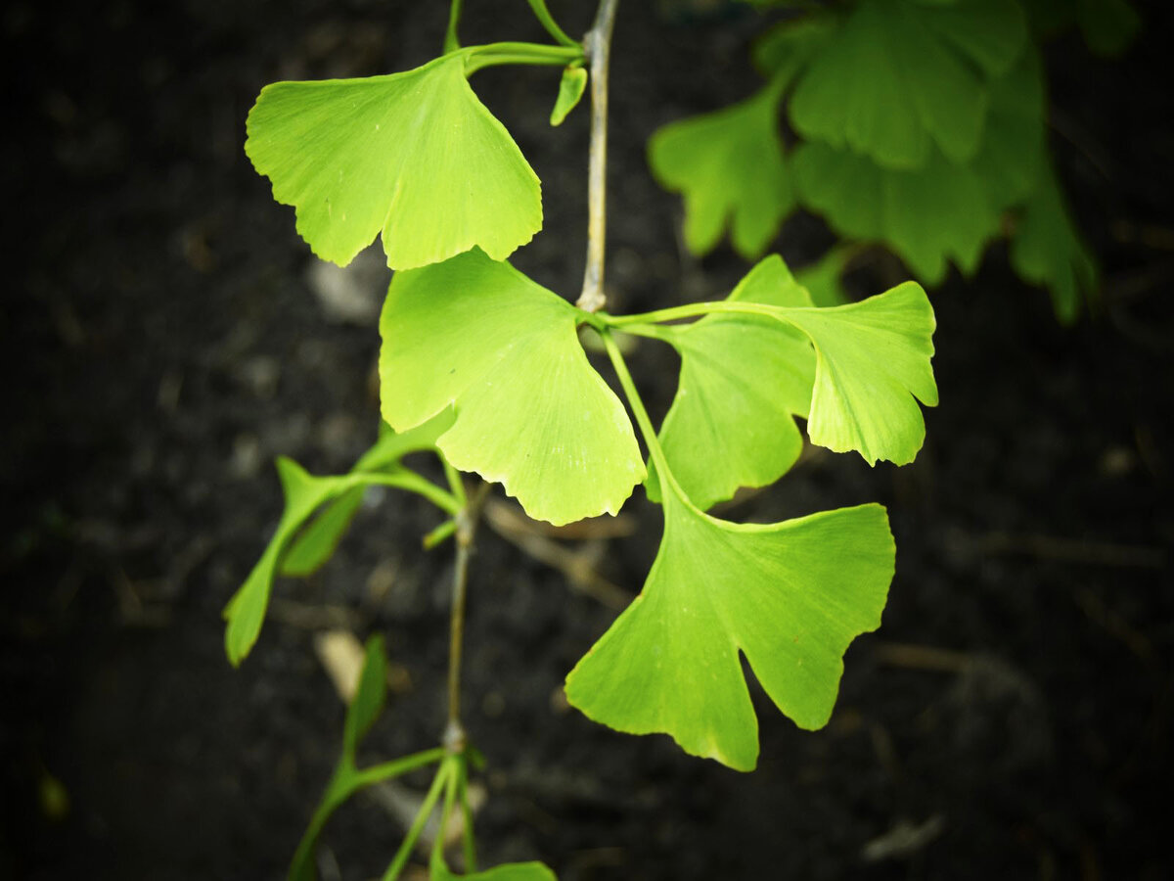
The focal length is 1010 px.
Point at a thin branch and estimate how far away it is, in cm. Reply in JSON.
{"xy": [458, 615], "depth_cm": 21.9}
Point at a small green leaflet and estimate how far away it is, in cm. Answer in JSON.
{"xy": [735, 615], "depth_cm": 17.2}
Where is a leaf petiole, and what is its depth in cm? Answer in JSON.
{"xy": [638, 409], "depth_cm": 17.2}
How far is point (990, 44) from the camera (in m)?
0.23
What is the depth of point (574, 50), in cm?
18.4
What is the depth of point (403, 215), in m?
0.16
